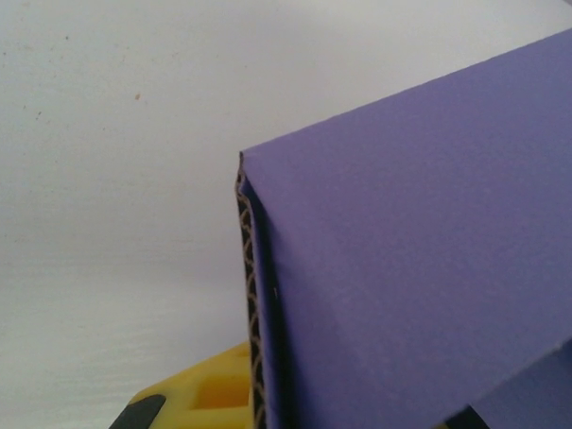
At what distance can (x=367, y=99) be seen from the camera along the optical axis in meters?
0.292

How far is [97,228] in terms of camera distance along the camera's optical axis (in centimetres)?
18.0

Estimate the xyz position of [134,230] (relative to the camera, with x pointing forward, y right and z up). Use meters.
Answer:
(0.188, -0.077, -0.008)

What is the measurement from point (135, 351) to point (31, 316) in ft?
0.156

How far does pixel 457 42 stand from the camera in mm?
373

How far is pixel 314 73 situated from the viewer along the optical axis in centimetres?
27.1

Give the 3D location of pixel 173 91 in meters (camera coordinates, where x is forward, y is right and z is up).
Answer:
(0.215, -0.065, 0.072)

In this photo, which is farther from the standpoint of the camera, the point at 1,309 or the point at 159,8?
the point at 159,8

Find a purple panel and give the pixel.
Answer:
(409, 229)

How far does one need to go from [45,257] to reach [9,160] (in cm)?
4.8

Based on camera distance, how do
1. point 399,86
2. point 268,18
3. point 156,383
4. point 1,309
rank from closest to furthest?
point 1,309 < point 156,383 < point 268,18 < point 399,86

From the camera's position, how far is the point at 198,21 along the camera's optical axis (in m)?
0.234

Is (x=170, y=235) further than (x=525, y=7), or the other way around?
(x=525, y=7)

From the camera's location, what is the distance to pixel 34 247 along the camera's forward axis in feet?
0.545

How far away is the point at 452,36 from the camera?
0.371 meters

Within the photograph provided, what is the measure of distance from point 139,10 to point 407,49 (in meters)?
0.226

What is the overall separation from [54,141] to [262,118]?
0.388ft

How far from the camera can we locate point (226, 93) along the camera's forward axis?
0.761 ft
